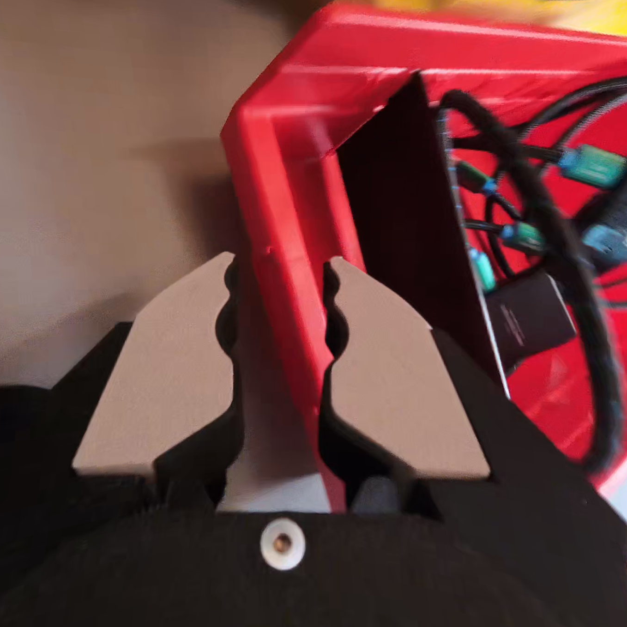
Input: please estimate depth for the spot at pixel (534, 208)
Answer in centimeters.
Output: 11.2 cm
Input: please estimate depth for the spot at pixel (33, 195)
Answer in centimeters.
Output: 15.5 cm
Input: please estimate depth for the spot at pixel (452, 69)
Answer in centimeters.
Output: 17.7 cm
Input: please estimate depth for the spot at pixel (435, 205)
Answer in centimeters.
Output: 18.1 cm
Input: please estimate depth for the spot at pixel (473, 612)
Answer in centimeters.
Output: 4.9 cm
Input: please estimate depth for the spot at pixel (222, 65)
Answer in centimeters.
Output: 20.2 cm
Input: how far apart the spot at pixel (222, 65) and the spot at pixel (473, 612)
Answer in centimeters.
Output: 24.7 cm
Input: Say the depth of the spot at pixel (125, 368). Answer in centimeters.
Output: 7.8 cm
